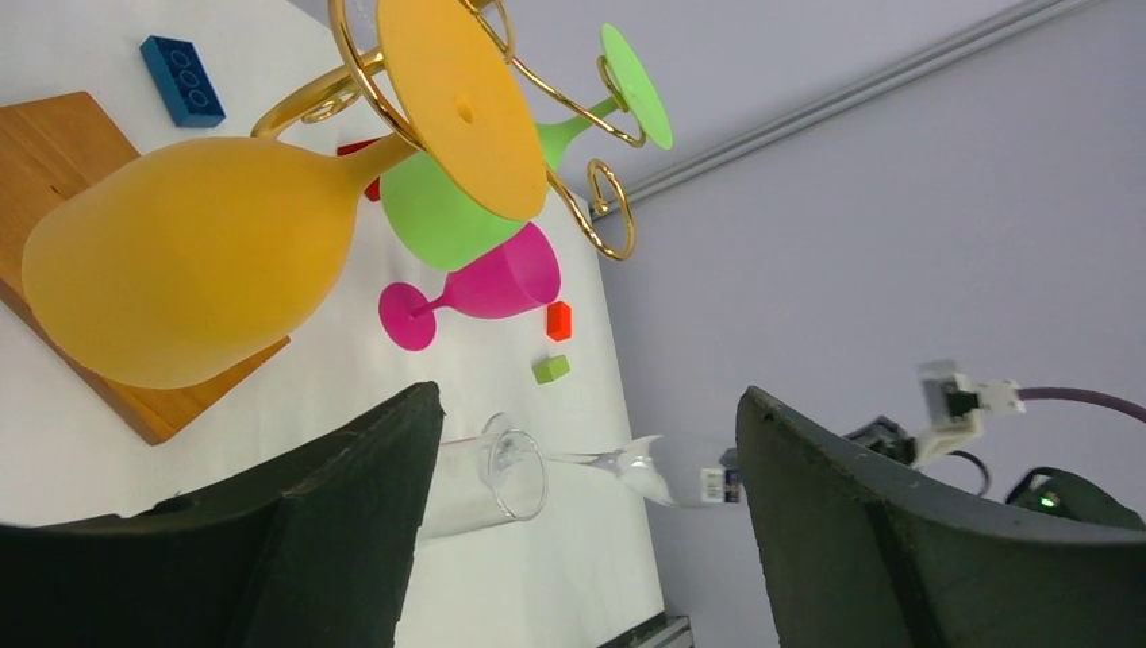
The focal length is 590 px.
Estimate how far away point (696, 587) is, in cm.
92.4
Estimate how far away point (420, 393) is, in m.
0.14
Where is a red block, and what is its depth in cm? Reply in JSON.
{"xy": [562, 324], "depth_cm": 82.9}
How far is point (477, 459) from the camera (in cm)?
28.9
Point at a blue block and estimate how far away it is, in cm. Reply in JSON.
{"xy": [173, 61], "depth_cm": 44.5}
